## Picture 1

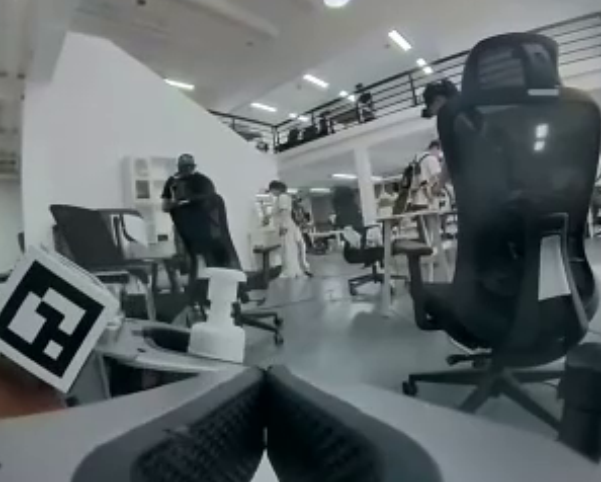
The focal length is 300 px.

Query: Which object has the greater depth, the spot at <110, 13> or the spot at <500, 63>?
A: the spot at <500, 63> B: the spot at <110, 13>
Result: B: the spot at <110, 13>
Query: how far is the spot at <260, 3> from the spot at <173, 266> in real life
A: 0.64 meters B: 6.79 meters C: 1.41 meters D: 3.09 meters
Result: B: 6.79 meters
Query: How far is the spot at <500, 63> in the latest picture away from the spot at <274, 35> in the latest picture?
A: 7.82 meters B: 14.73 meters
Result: A: 7.82 meters
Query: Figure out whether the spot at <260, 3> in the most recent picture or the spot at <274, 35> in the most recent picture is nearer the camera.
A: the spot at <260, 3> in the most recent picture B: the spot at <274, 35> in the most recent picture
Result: A: the spot at <260, 3> in the most recent picture
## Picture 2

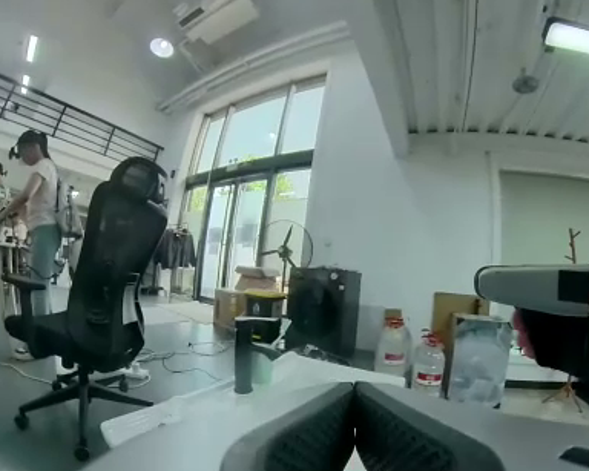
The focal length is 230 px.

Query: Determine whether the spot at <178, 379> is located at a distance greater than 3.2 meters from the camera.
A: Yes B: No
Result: B: No
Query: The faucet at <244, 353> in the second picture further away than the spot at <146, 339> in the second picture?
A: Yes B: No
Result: B: No
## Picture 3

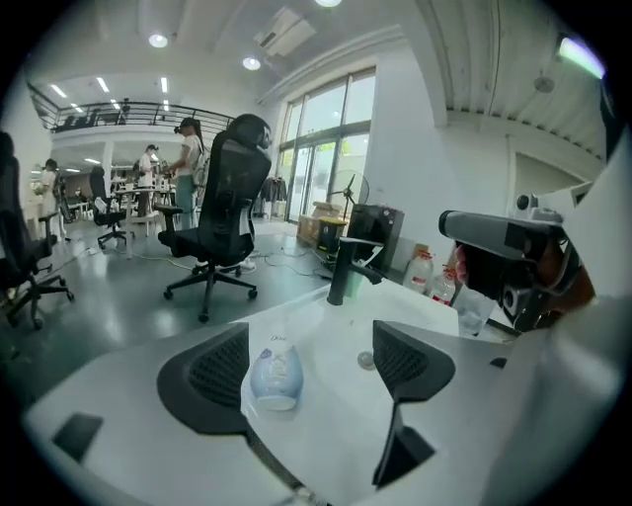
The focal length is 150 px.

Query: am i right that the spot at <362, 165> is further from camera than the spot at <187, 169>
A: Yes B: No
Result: A: Yes
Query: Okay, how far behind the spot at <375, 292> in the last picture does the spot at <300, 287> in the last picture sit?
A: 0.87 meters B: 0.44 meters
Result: A: 0.87 meters
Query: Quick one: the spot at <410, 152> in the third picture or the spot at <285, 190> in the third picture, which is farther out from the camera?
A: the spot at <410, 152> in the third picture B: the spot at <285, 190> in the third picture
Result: B: the spot at <285, 190> in the third picture
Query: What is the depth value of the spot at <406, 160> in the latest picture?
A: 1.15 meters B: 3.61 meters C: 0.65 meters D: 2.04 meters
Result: D: 2.04 meters
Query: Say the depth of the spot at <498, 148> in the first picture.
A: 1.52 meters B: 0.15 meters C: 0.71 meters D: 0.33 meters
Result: C: 0.71 meters
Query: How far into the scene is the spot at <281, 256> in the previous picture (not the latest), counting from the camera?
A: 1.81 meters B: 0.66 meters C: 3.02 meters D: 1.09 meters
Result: C: 3.02 meters
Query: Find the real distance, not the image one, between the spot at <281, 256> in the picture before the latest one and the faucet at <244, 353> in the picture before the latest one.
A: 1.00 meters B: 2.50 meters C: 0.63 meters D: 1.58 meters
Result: B: 2.50 meters
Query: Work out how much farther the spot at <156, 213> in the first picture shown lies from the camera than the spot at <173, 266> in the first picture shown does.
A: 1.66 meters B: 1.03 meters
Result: A: 1.66 meters
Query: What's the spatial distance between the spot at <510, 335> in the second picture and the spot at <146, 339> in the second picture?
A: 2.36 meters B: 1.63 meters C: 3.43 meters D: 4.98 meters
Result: C: 3.43 meters
